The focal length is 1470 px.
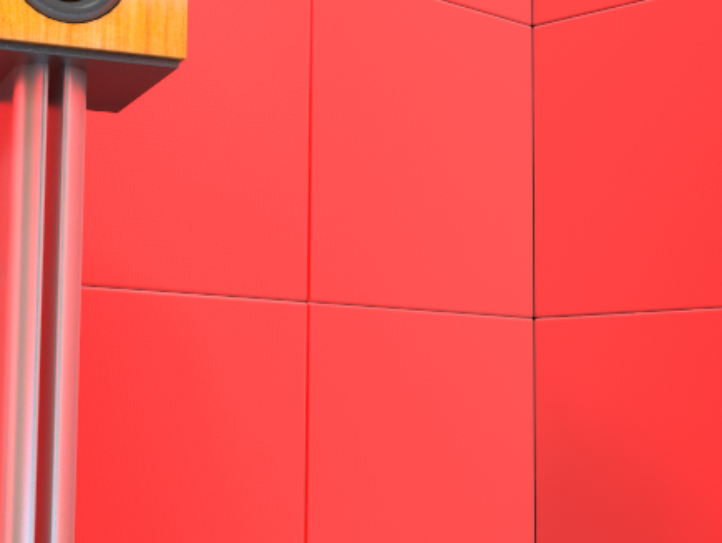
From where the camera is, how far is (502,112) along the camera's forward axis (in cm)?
243

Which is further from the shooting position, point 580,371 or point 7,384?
point 580,371

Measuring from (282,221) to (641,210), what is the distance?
23.3 inches

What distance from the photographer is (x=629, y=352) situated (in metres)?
2.30

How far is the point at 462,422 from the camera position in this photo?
7.61 feet

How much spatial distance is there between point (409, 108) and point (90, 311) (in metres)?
0.66

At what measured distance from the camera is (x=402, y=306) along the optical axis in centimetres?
224

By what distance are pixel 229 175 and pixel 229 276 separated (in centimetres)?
14

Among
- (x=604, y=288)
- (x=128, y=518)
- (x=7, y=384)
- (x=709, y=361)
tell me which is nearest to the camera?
(x=7, y=384)

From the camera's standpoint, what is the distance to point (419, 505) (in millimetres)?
2240

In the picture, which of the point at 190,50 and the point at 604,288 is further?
the point at 604,288

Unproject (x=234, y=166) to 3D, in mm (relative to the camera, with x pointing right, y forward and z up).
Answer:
(-173, 2041, 144)

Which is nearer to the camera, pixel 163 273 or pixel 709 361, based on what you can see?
pixel 163 273

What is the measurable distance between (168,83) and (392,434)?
627 mm

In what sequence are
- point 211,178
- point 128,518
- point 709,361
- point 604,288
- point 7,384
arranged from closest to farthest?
point 7,384, point 128,518, point 211,178, point 709,361, point 604,288

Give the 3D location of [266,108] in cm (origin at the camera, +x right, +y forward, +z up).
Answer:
(-13, 209, 23)

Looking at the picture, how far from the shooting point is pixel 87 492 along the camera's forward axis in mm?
1849

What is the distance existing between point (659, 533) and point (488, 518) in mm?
276

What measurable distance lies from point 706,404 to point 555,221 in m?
0.42

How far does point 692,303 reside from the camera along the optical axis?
222cm

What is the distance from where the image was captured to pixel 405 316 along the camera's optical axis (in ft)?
7.38

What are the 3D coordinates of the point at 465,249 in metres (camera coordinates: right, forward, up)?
(0.17, 2.35, 0.03)

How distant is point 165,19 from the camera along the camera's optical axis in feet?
4.15
